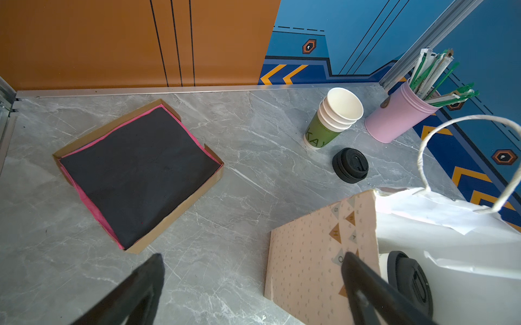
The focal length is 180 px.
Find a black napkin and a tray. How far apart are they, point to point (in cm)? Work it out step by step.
Black napkin: at (138, 171), depth ≈ 33.6 cm
Tray: at (180, 211), depth ≈ 33.2 cm
Gap across the image ≈ 10.4 cm
Depth gap = 33.6 - 33.2 = 0.4 cm
Straight-line distance = √(gap across the image² + depth gap²) = √(10.4² + 0.4²) = 10.4 cm
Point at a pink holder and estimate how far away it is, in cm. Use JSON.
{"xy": [397, 118], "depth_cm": 52.4}
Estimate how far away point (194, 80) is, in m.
0.53
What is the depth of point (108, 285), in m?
0.29
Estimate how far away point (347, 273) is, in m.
0.09
